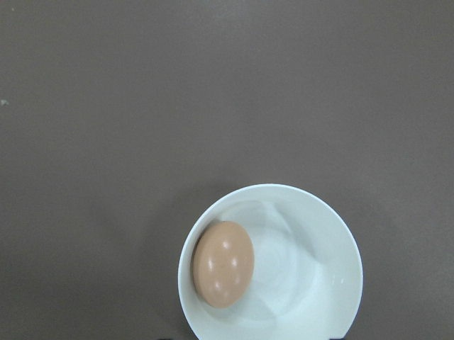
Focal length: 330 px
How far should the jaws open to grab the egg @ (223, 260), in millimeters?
41 mm.
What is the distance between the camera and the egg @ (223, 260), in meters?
0.218 m.
